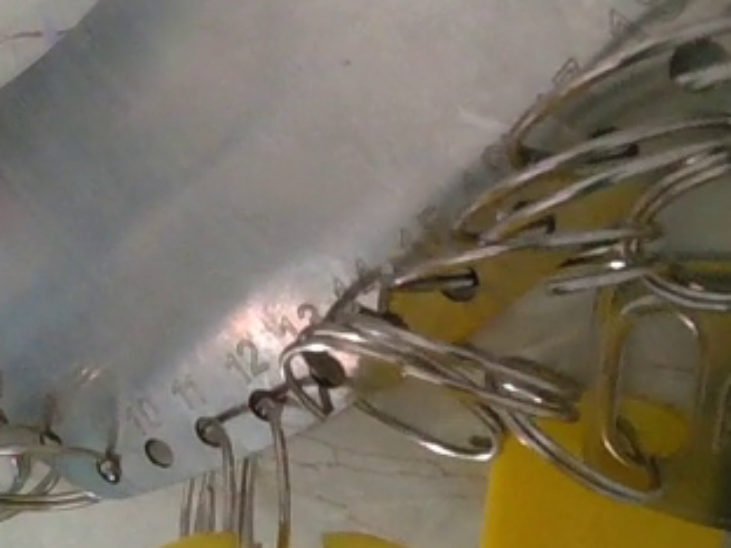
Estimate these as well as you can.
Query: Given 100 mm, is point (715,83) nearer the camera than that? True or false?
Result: true
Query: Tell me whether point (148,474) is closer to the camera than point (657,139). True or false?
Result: false
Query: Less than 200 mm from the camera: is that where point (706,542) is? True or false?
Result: true
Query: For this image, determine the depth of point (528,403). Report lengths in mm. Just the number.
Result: 91
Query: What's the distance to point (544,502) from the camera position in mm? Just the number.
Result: 97
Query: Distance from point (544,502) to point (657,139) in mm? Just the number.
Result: 39
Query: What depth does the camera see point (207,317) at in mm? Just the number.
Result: 104
